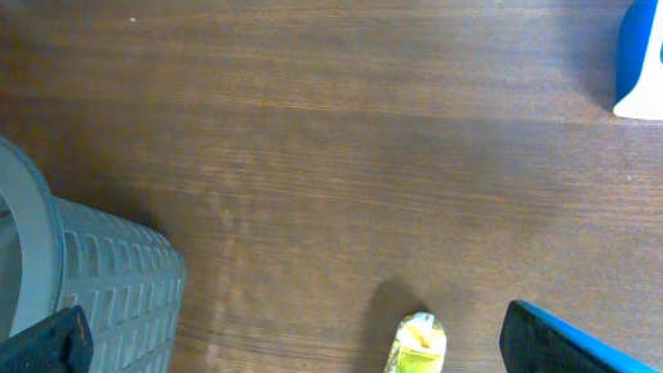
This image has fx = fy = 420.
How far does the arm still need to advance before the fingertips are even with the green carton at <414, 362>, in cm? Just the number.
20.1
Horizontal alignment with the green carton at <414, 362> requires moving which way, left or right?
right
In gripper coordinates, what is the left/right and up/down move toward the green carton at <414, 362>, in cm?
10.6 to the right, then 24.8 down
